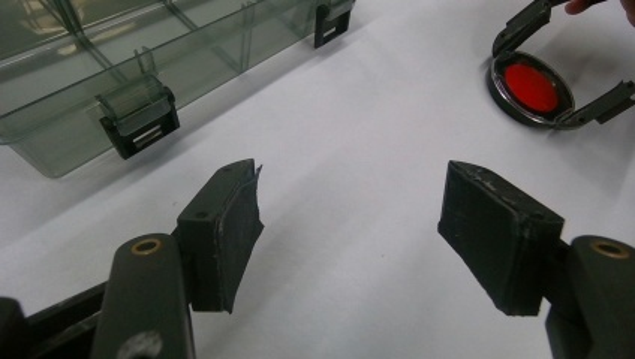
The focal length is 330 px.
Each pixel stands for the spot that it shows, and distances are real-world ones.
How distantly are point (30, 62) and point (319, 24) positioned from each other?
0.136m

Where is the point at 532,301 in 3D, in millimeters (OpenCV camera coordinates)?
(44, 25, 67)

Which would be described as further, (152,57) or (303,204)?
(303,204)

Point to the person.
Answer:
(575, 6)

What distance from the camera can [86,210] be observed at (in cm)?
12.5

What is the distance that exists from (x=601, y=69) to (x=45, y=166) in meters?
0.369

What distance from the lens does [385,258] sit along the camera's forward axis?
0.147m

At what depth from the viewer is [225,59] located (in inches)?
5.81

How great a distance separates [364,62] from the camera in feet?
0.652

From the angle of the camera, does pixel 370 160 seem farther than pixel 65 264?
Yes

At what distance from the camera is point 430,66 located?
21.2 centimetres

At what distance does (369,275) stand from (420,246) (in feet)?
0.100

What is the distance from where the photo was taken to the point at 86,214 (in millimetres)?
124

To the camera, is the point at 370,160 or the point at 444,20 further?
the point at 444,20

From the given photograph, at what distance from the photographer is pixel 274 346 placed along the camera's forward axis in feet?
0.396

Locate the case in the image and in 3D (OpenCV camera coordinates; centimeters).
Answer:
(204, 60), at (-4.8, -5.1, 13.7)

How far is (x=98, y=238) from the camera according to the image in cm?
12.1

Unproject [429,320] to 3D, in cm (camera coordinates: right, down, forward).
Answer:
(4.8, 6.1, 13.9)

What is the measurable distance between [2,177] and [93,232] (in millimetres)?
41
